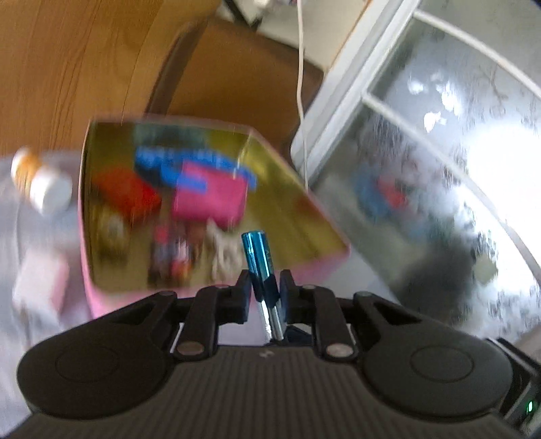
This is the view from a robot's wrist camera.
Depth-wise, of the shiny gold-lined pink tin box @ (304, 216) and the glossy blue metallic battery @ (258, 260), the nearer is the glossy blue metallic battery.
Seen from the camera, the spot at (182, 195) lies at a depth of 30.1 cm.
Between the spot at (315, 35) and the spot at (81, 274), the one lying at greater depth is the spot at (315, 35).
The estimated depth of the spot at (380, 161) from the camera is 51.3 cm.
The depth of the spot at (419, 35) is 37.1 cm.
